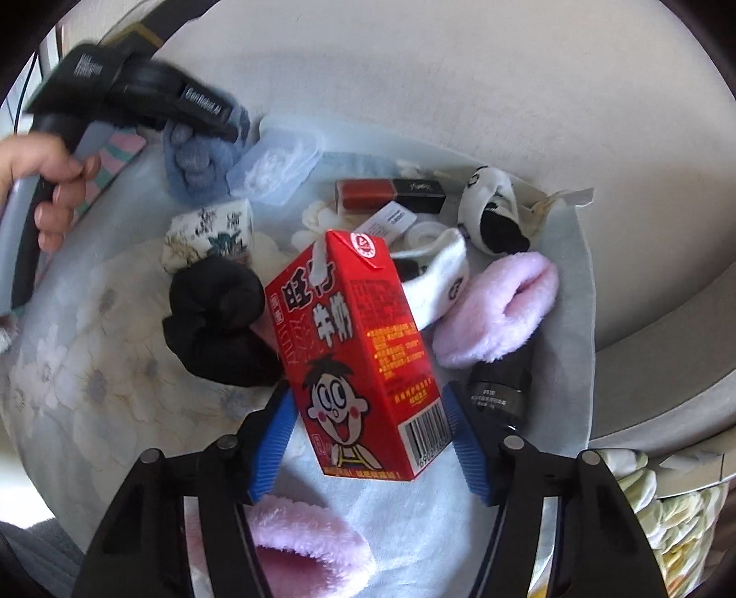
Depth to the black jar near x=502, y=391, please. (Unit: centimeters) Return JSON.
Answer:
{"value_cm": 11.7}
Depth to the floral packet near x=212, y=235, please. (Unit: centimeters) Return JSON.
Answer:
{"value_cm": 15.7}
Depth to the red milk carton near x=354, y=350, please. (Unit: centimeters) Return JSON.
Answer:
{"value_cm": 8.7}
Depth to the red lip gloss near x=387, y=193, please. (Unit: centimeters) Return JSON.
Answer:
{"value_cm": 19.1}
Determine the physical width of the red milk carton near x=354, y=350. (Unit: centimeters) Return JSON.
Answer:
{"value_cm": 5.5}
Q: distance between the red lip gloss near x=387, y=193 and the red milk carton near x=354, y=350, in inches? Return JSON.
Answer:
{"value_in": 5.7}
